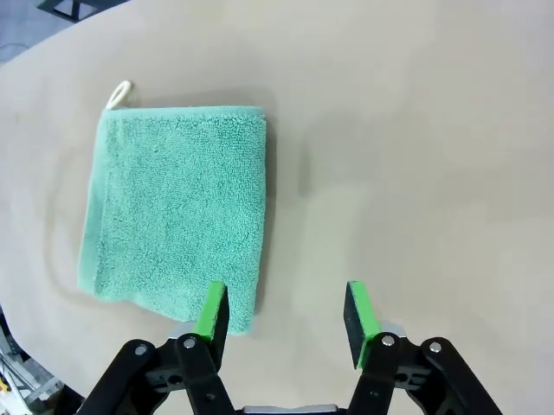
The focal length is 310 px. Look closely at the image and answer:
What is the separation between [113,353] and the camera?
1.188 feet

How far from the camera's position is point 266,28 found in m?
0.208

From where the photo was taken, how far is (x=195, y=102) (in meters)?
0.239

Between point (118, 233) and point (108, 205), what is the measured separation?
30mm

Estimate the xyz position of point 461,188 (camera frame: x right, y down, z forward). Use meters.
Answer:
(0.126, -0.018, 0.192)

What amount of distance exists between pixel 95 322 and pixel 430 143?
0.434m

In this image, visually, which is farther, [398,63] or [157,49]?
[157,49]

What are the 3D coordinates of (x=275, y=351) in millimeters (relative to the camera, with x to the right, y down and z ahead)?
(-3, 125, 270)

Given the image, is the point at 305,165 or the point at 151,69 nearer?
the point at 305,165

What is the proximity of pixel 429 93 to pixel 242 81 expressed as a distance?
0.136 m

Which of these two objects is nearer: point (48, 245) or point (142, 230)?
point (142, 230)

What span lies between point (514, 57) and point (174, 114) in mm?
267

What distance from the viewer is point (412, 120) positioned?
19.3 centimetres

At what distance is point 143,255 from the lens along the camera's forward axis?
279 mm

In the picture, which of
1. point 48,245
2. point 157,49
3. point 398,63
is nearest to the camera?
point 398,63

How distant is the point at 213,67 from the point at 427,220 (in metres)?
0.199

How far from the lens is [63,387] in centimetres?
149.6

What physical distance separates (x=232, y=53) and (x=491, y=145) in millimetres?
203

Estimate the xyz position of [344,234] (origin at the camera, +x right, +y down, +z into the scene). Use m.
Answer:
(0.047, 0.014, 0.226)

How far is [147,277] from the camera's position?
281mm

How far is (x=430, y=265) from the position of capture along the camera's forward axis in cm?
21.0

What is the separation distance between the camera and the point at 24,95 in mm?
318

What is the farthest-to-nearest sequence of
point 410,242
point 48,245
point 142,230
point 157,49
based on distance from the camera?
point 48,245 > point 142,230 > point 157,49 > point 410,242
